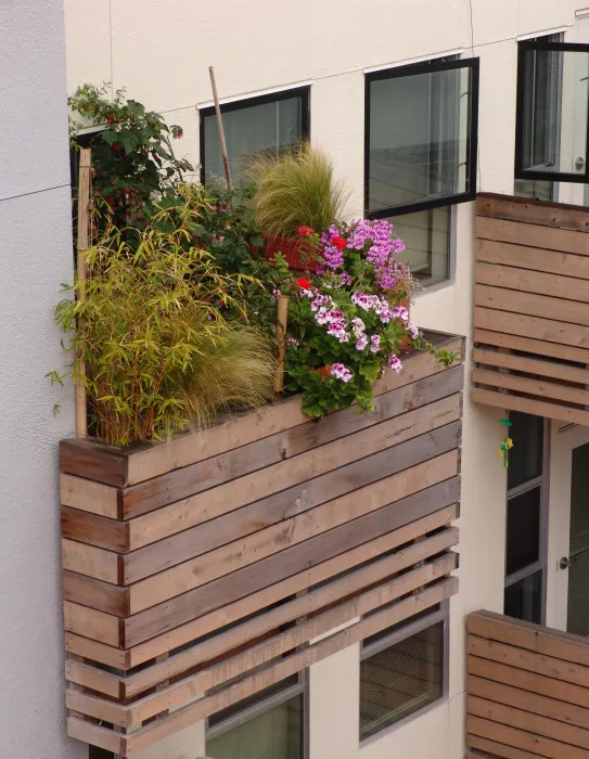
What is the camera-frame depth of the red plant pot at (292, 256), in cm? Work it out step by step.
Edges: (264, 254), (314, 261)
Physical size parallel to the image plane ≈ 22.4 cm
Size in pixels = √((314 − 264)² + (261 − 254)²) = 50 px
Focal length ≈ 2740 px
Depth = focal length × physical size ÷ size in pixels = 2740 × 22.4 ÷ 50 = 1227.5 cm
